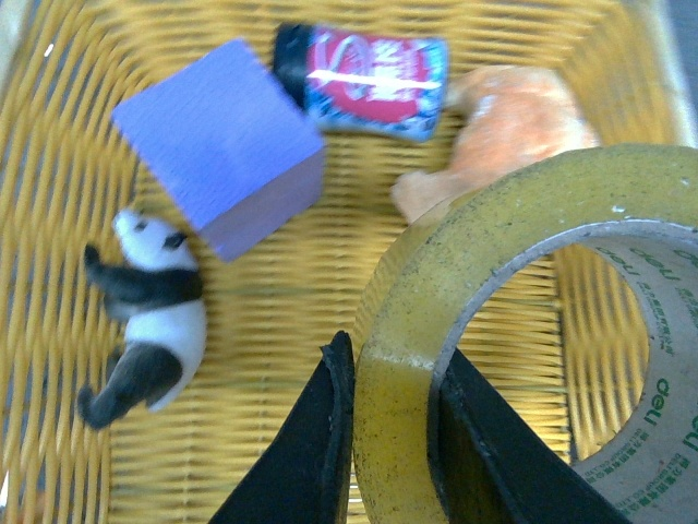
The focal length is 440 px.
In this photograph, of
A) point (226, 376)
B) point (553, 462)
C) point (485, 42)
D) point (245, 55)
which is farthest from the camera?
point (485, 42)

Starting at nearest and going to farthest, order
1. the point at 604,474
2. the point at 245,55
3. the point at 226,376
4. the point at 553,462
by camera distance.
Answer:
the point at 553,462
the point at 604,474
the point at 245,55
the point at 226,376

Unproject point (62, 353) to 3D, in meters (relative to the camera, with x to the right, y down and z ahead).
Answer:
(-0.126, 0.037, 0.190)

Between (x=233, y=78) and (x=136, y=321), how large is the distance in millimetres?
111

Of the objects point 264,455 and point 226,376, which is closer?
point 264,455

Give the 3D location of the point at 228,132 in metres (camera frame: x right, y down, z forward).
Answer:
(-0.047, -0.053, 0.170)

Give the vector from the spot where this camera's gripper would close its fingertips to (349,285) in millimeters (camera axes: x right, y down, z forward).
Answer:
(-10, -10, 120)

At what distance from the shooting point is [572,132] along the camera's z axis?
20.4 cm

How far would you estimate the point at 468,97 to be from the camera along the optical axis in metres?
0.214

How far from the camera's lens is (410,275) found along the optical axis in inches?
3.15

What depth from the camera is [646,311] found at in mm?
128

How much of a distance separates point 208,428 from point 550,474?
0.174 metres

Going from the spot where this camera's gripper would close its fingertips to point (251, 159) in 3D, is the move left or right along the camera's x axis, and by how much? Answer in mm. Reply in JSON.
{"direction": "left", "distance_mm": 48}

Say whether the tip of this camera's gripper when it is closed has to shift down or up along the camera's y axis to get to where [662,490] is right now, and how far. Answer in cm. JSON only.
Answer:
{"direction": "down", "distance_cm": 3.8}

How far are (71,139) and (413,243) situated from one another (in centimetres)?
19.7

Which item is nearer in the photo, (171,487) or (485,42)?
(171,487)

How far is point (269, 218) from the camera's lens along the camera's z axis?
0.674ft

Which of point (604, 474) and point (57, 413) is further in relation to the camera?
point (57, 413)

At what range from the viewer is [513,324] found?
22.5 centimetres

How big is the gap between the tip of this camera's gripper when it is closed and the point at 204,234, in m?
0.102

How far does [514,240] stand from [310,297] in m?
0.150

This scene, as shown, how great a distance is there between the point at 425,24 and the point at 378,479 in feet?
0.733

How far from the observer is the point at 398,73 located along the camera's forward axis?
0.207m

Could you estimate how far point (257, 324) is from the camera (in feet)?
0.704

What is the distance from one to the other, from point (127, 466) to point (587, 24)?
12.30 inches

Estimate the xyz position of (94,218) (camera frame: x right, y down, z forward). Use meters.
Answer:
(-0.125, -0.024, 0.213)

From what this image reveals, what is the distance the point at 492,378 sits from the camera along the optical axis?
219mm
